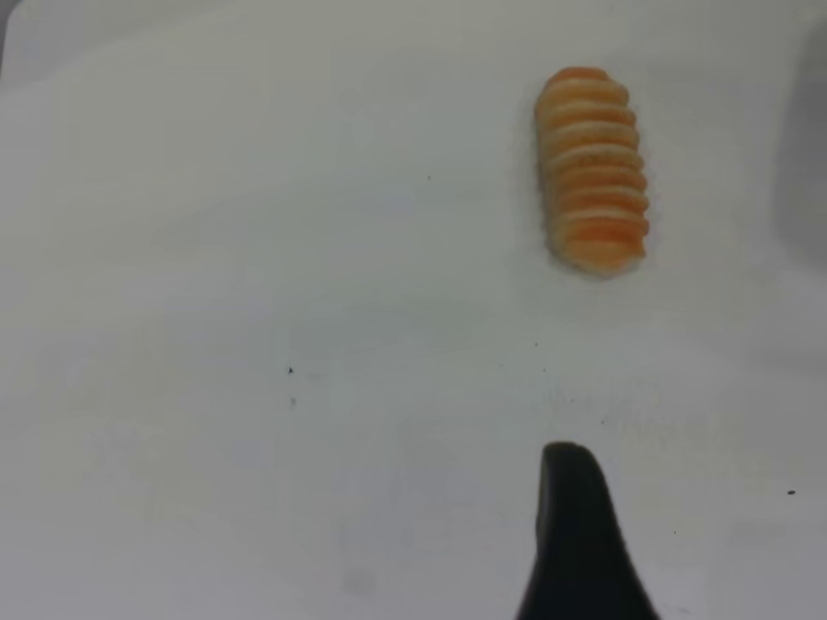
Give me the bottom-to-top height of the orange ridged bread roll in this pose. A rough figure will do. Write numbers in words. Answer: Four centimetres
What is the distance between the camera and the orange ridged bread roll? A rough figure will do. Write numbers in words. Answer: Forty-eight centimetres
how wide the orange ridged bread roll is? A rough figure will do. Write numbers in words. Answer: Six centimetres
